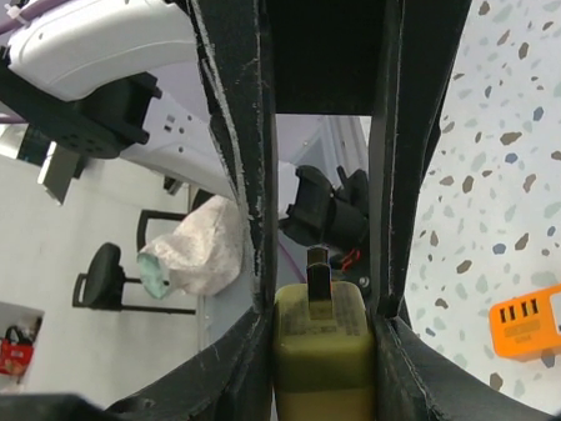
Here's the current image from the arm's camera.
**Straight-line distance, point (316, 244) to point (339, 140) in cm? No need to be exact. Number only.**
26

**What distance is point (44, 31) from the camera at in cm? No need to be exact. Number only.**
35

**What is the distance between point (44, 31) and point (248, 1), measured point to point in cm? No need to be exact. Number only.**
29

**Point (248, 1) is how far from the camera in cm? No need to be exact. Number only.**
11

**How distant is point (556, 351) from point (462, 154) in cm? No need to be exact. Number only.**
26

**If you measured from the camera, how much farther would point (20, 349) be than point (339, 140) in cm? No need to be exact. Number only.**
168

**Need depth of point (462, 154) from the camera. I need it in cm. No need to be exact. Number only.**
57

